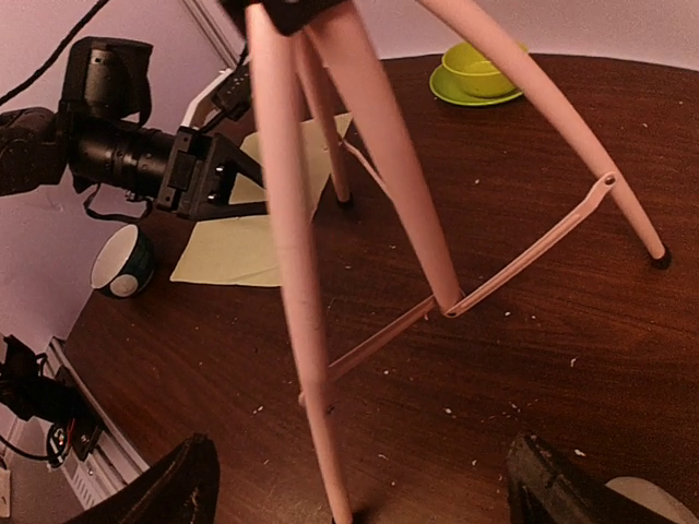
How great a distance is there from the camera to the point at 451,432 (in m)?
0.25

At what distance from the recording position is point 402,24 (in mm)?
542

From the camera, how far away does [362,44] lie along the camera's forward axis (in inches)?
4.47

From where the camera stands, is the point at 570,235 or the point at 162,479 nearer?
the point at 162,479

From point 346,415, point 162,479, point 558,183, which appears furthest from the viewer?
point 558,183

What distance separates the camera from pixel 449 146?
0.41 meters

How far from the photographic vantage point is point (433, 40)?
0.54 metres

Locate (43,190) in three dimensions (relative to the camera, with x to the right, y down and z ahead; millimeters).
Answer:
(-563, -125, 496)

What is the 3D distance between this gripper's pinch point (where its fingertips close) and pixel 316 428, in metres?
0.07

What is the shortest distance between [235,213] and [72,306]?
1.894 feet

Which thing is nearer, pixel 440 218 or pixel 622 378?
pixel 622 378

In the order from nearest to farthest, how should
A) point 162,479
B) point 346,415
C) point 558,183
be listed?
point 162,479
point 346,415
point 558,183

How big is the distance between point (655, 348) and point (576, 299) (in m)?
0.08

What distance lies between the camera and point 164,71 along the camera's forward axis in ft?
2.14

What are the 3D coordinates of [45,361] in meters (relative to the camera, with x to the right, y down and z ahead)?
(-0.593, 0.196, 0.519)

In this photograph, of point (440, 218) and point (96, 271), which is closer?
point (440, 218)

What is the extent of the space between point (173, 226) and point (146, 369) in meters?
0.25

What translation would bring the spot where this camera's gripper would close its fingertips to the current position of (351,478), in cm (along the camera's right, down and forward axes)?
(-0.4, 11.4, 16.0)

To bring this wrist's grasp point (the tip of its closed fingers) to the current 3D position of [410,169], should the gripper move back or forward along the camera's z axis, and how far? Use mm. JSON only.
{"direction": "forward", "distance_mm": 66}

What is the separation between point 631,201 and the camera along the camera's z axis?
0.578 feet

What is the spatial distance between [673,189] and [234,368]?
479mm

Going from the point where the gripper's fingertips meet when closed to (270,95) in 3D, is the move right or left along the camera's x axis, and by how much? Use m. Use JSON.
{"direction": "left", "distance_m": 0.025}

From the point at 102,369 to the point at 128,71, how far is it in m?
0.42

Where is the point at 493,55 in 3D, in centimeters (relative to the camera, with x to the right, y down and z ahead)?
(5.1, -7.5, 11.6)

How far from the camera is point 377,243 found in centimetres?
37.0

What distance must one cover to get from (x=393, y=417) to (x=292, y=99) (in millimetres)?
245

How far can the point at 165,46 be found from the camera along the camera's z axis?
25.17 inches
